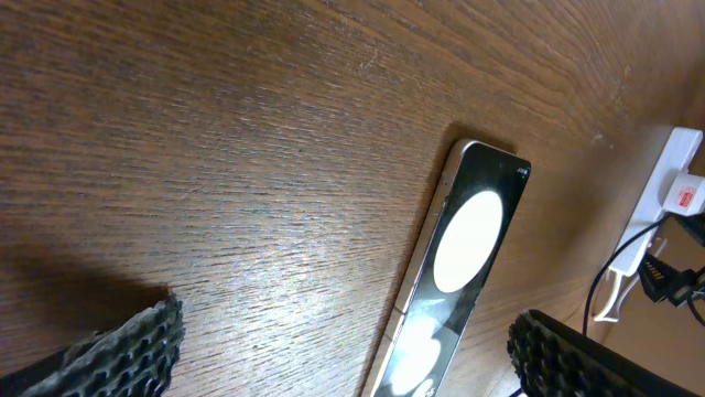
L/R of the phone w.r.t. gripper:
right
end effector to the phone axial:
3in
